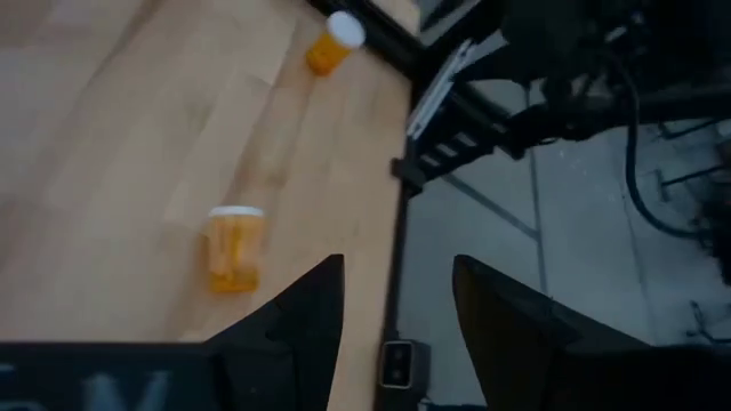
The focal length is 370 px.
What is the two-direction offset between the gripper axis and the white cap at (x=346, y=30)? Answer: left 3.7 cm / up 10.5 cm
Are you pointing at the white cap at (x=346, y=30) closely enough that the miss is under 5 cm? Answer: no
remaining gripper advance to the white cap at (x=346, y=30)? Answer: 37.9 cm
